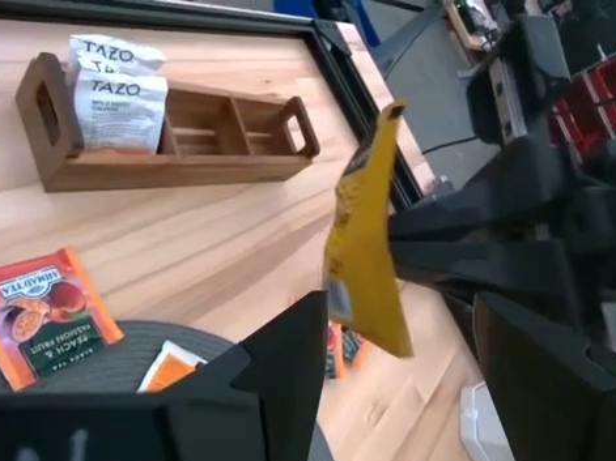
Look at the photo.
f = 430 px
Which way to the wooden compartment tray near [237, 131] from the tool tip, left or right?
Left
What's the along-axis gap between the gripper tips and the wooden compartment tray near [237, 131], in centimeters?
~32.3 cm
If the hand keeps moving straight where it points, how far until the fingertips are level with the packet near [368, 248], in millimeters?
~10 mm
